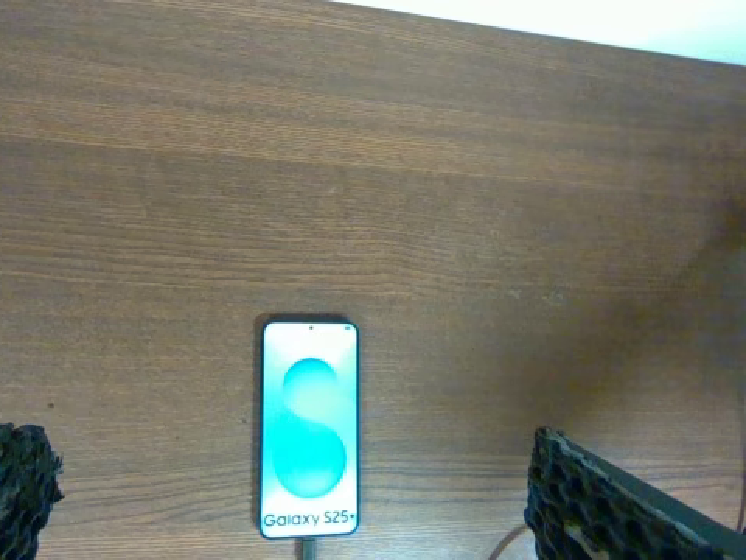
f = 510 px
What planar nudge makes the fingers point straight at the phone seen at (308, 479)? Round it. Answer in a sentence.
Adjust 1 centimeter right and 22 centimeters down.
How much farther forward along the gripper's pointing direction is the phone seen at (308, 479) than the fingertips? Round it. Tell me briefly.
About 20 centimeters, forward only.
